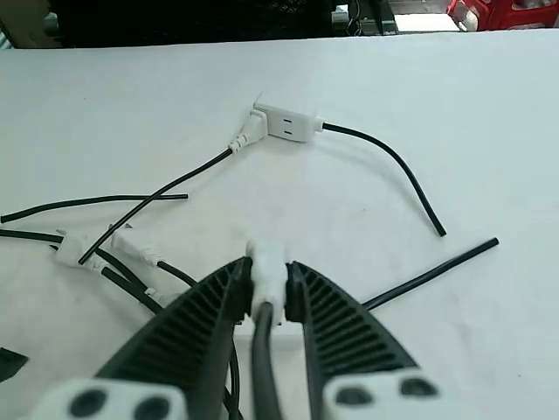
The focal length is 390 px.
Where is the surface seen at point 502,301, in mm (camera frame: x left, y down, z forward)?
(-128, 54, 237)

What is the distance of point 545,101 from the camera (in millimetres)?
333

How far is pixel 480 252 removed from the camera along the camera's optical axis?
0.252 meters

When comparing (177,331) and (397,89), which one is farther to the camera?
(397,89)

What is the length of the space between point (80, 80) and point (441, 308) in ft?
1.187

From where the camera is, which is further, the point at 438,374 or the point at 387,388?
the point at 438,374

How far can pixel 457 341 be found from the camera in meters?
0.225

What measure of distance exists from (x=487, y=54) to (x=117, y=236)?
1.177 feet

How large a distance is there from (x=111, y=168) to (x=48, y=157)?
0.056 m

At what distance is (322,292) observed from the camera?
11.4 centimetres

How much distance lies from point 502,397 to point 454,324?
0.140 feet

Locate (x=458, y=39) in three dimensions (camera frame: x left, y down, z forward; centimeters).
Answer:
(-16.6, -16.7, 38.7)

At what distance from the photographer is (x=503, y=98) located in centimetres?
33.6

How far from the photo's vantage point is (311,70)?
14.42 inches

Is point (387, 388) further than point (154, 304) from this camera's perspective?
No

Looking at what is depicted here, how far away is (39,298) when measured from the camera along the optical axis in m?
0.247

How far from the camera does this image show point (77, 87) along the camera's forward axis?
0.363m
